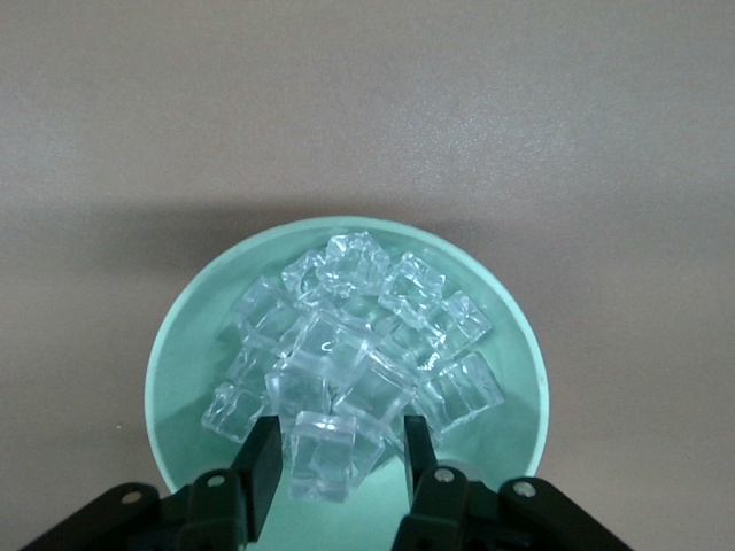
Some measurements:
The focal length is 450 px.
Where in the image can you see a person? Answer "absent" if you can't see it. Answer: absent
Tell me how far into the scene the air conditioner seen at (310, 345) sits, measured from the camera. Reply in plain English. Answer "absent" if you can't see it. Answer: absent
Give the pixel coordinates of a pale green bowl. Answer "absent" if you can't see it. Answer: (173, 357)
